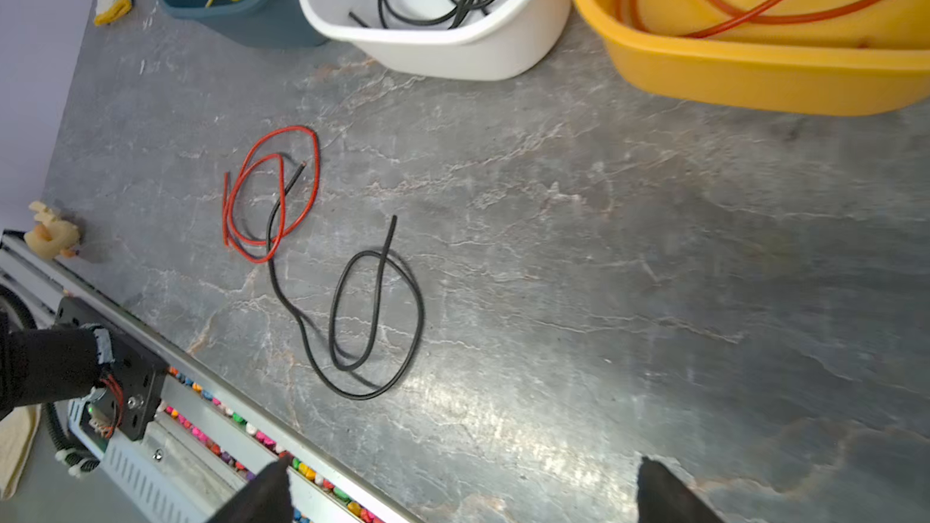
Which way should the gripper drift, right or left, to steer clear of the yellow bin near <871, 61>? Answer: Left.
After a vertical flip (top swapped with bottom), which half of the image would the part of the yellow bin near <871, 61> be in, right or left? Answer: Right.
